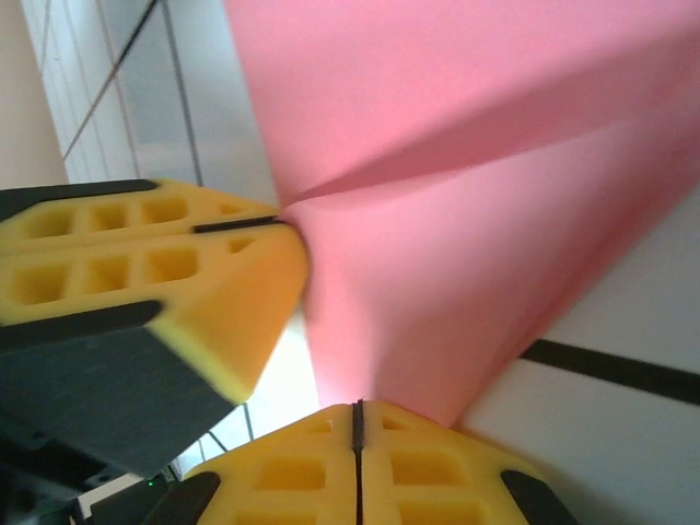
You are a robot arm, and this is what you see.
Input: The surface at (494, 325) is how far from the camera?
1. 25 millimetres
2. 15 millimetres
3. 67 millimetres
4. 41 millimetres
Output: 3
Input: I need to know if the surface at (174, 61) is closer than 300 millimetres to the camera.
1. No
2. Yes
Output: 2
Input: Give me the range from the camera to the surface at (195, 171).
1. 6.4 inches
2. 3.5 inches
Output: 1
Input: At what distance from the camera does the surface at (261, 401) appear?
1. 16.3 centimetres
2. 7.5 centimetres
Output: 1
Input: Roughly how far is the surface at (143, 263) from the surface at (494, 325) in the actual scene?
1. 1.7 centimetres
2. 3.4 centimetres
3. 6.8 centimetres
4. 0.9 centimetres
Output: 3
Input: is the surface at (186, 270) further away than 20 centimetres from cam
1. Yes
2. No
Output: 2
